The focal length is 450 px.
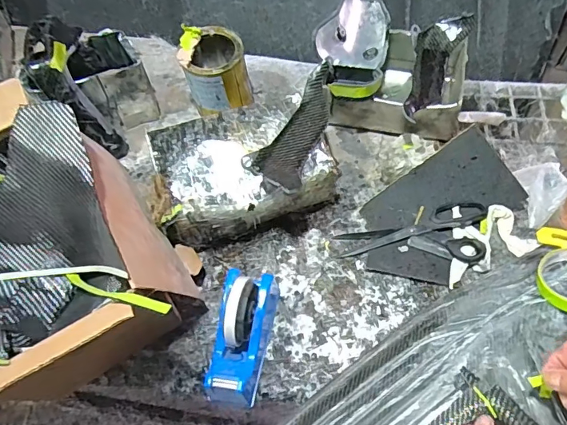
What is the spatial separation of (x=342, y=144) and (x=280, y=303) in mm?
310

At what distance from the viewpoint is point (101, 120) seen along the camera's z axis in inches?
29.29

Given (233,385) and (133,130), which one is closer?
(233,385)

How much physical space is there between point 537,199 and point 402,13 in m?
0.92

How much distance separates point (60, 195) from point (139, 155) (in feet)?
1.06

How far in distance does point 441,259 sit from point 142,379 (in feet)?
1.47

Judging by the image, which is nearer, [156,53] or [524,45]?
[156,53]

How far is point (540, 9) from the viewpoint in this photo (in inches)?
48.44

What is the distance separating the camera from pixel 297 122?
0.66 meters

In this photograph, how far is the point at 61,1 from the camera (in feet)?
4.88

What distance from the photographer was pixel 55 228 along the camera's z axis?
0.51 m

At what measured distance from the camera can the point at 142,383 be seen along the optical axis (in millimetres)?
607

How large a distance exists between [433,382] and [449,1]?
1.23m

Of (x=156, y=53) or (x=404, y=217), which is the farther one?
(x=156, y=53)

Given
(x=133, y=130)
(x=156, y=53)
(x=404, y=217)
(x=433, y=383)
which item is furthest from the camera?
(x=156, y=53)

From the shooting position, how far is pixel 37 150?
19.99 inches

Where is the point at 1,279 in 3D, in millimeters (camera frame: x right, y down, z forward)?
(-304, 72, 512)

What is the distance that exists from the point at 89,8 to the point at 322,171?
4.140ft

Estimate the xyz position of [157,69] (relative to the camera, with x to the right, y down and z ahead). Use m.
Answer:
(-0.249, -0.287, 0.920)

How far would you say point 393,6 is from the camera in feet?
4.54

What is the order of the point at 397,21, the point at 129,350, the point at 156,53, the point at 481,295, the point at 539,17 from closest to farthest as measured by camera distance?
the point at 481,295 → the point at 129,350 → the point at 156,53 → the point at 539,17 → the point at 397,21

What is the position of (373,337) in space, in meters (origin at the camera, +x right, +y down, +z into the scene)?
(0.125, 0.172, 0.609)

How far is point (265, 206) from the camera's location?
63.3cm
